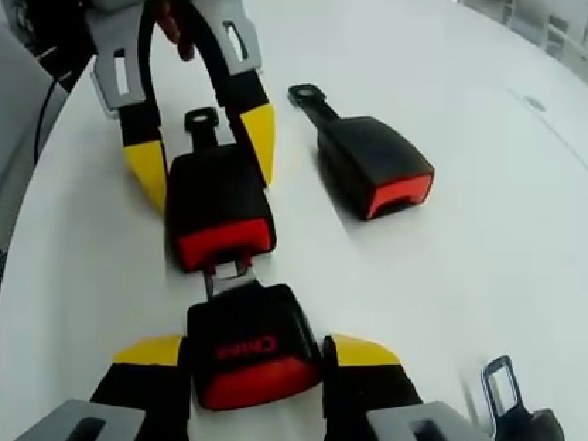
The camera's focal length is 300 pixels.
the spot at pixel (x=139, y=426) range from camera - 0.048 m
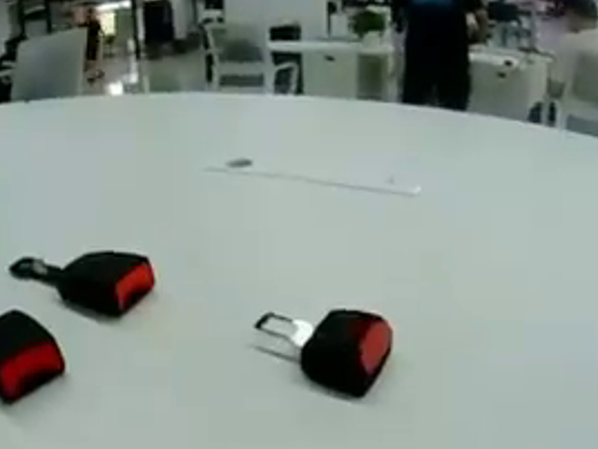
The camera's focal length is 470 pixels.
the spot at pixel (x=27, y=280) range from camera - 0.369 m
